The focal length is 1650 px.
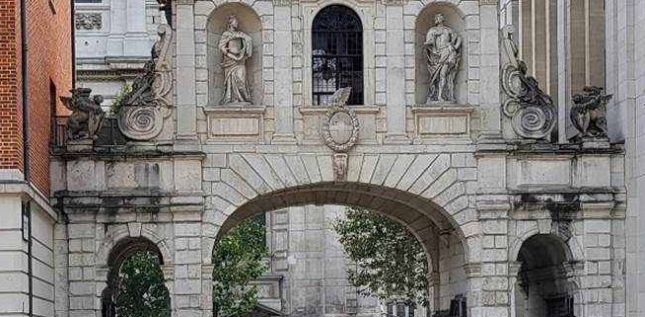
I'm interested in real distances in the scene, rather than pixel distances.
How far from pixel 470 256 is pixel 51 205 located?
8.70 metres

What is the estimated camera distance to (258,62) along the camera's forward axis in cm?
3448

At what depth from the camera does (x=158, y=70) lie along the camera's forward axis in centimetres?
3403

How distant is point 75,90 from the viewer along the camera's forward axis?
111 ft

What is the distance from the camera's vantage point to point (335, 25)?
34.9 m

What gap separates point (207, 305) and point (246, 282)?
2545 cm

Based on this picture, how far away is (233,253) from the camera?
56794 mm

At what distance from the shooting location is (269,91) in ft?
112

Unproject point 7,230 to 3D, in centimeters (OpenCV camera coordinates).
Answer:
(-543, 124, 2823)

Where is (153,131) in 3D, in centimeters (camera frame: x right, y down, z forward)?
(-349, -55, 3389)

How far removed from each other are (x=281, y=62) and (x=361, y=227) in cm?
2121

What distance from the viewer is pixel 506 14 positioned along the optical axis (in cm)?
5110

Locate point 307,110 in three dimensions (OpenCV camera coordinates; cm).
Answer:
(-32, -100, 3409)

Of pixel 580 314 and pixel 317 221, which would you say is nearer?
pixel 580 314

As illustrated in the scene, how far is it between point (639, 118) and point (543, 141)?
2.07 metres

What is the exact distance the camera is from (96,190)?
110ft

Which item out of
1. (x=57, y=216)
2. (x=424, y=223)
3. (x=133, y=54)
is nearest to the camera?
(x=57, y=216)

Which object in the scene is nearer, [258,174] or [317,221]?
[258,174]

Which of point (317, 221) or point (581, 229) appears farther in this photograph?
point (317, 221)

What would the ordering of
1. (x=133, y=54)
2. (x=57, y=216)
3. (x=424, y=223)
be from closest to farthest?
(x=57, y=216), (x=424, y=223), (x=133, y=54)

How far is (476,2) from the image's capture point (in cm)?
3470

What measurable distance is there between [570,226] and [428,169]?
128 inches

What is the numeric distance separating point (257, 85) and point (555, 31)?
448 inches
